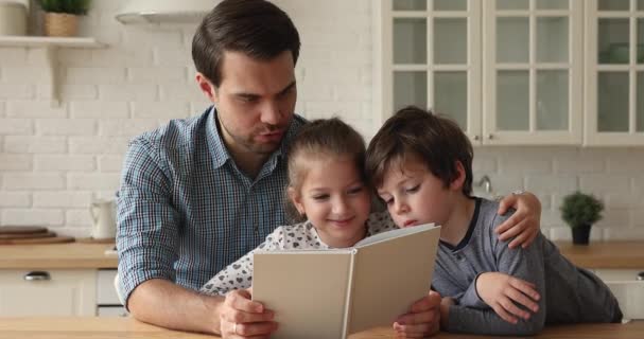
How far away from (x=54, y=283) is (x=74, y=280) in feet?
0.27

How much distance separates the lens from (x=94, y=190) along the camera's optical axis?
4.23 meters

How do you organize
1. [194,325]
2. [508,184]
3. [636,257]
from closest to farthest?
[194,325]
[636,257]
[508,184]

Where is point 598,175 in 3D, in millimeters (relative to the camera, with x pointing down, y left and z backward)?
(27, -1303, -4305)

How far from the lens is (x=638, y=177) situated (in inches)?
170

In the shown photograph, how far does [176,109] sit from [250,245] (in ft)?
6.36

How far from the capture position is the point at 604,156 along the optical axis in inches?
170

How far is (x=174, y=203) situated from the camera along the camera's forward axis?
7.58 feet

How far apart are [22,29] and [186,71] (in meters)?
0.74

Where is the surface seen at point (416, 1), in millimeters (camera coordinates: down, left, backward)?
(-723, -406, -3930)

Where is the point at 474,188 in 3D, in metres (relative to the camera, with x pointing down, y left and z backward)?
(0.08, -0.69, -4.15)

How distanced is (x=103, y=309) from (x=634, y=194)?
248 cm

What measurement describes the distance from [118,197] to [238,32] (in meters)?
0.52

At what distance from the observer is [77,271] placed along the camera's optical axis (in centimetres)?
362

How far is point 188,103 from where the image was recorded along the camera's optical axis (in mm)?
4226

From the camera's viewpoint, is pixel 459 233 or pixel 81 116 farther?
pixel 81 116

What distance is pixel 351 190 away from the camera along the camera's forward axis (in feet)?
6.70

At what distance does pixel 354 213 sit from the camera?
2.04m

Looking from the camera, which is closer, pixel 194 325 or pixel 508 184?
pixel 194 325

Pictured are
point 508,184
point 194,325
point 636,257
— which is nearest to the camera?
point 194,325

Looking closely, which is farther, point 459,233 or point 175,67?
point 175,67

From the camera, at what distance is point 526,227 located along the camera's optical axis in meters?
1.82

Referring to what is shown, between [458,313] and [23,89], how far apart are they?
9.68ft
